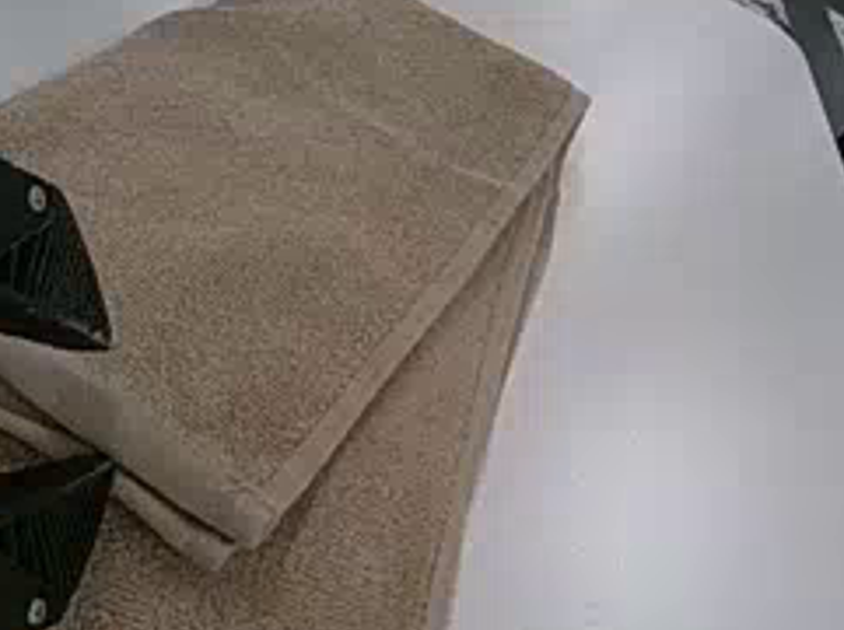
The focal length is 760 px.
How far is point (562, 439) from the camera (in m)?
0.292
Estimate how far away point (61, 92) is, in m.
0.280
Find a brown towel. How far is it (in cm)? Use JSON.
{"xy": [302, 148], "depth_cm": 30.7}
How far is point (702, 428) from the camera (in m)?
0.327
